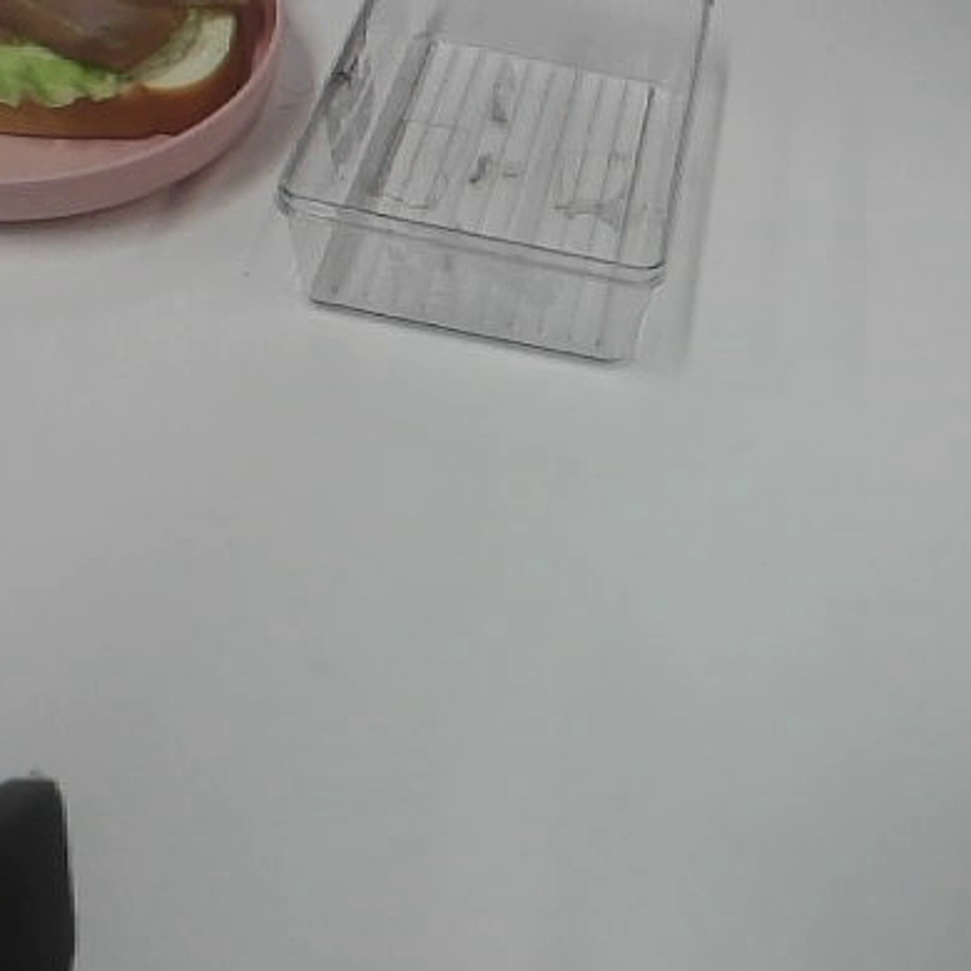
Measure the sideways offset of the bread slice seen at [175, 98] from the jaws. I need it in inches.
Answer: 5.2 inches left
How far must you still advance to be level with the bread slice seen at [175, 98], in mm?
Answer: 402 millimetres
